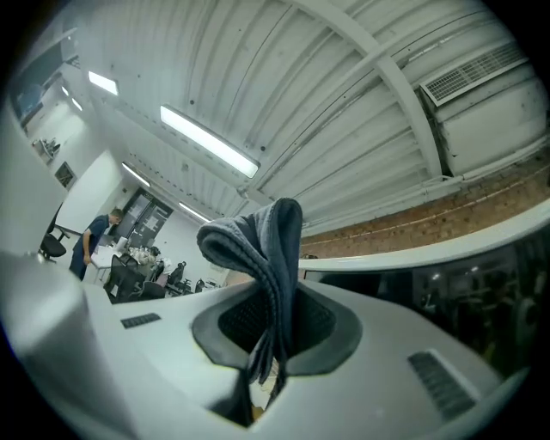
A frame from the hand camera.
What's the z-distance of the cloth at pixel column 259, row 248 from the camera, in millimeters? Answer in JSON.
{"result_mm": 89}

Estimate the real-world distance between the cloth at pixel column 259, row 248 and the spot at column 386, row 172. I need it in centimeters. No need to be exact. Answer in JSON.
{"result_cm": 154}

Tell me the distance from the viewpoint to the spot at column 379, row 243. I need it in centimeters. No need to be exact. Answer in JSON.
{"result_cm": 100}

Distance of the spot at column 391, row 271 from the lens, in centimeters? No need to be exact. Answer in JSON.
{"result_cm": 36}

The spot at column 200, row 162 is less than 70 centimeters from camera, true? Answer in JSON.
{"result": false}

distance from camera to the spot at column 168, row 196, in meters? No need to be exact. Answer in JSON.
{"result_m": 3.57}

